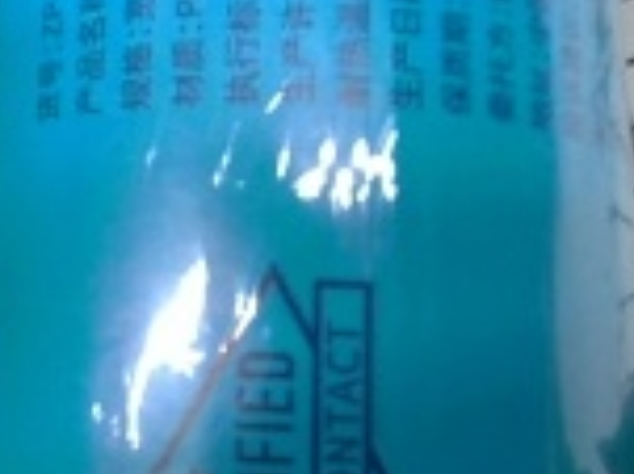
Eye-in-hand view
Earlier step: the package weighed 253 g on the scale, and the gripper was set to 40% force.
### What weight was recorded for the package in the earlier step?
253 g

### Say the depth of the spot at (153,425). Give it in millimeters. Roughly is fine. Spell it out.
Fifty-nine millimetres

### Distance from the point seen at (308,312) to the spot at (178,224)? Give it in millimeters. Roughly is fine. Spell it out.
Ten millimetres

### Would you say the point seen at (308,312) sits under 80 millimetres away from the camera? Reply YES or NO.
YES

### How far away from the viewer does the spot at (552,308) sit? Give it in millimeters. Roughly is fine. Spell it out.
Sixty-four millimetres

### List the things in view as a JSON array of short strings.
["shiny blue plastic packaging", "printed Chinese text", "dark outlined logo with partial English lettering", "bright glare spots", "pale strip along the right side"]

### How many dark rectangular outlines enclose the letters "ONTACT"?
There is one rectangular outline around those letters.

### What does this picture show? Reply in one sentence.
It is a blurry close-up of shiny blue plastic packaging with rows of printed Chinese text, part of a dark outlined logo and bright glare.

